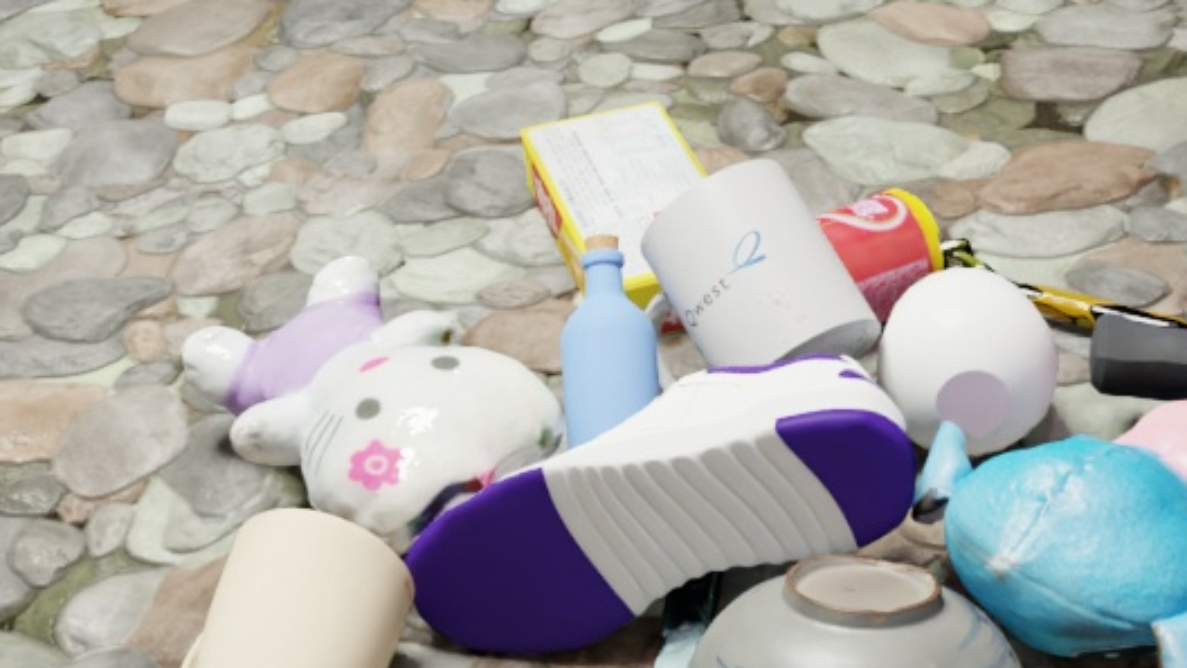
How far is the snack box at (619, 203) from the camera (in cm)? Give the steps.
Opposite edges: (644, 102), (645, 307)
True size ≈ 12.1 cm
Apparent size = √((645 - 644)² + (307 - 102)²) = 205 px
Focal length ≈ 2060 px
Depth = focal length · true size / apparent size = 2060 · 12.1 / 205 = 121.6 cm
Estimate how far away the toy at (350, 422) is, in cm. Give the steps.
Opposite edges: (182, 350), (562, 434)
True size ≈ 19.7 cm
Apparent size = √((562 - 182)² + (434 - 350)²) = 389 px
Depth = focal length · true size / apparent size = 2060 · 19.7 / 389 = 104.3 cm
